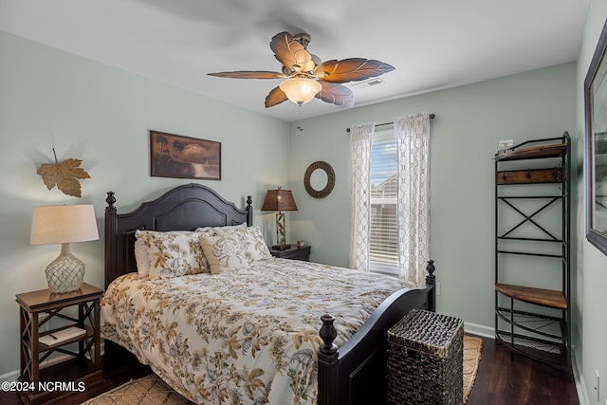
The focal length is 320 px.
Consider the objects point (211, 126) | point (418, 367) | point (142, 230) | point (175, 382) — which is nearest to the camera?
point (418, 367)

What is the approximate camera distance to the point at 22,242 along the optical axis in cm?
249

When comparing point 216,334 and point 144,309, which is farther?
point 144,309

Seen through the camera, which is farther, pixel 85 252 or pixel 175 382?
pixel 85 252

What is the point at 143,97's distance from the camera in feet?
10.6

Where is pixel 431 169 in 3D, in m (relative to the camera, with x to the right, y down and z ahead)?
(1.46, -0.38, 3.65)

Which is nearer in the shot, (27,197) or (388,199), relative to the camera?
(27,197)

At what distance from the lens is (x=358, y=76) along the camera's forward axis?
2256mm

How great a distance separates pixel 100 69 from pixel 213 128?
1.29m

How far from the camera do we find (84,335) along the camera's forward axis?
244 centimetres

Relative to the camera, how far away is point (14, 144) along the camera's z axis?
245cm

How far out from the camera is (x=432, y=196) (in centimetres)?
364

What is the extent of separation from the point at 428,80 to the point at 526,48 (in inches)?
34.4

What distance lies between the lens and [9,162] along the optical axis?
243 centimetres

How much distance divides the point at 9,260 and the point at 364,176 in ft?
11.7

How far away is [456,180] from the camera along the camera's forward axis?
350 cm

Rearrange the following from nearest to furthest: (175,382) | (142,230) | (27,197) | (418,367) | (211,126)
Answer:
1. (418,367)
2. (175,382)
3. (27,197)
4. (142,230)
5. (211,126)

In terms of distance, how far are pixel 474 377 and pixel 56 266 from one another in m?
3.34

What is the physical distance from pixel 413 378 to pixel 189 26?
8.95 feet

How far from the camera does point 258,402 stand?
159cm

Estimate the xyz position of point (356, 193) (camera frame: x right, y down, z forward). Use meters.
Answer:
(0.69, -0.11, 4.17)

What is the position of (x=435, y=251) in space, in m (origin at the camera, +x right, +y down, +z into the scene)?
(1.50, 0.56, 3.62)

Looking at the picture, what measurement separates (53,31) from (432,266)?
11.5 feet
